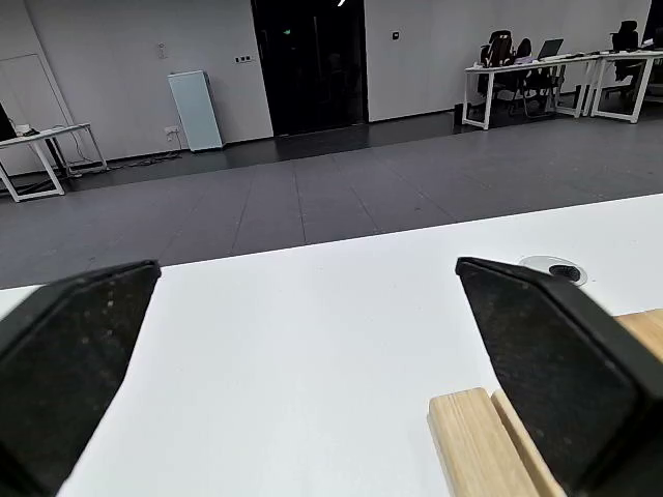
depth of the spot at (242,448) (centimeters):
23.5
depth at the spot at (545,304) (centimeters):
6.3
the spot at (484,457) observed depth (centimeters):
19.0
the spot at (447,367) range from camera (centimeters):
27.8
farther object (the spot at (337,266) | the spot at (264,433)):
spot at (337,266)
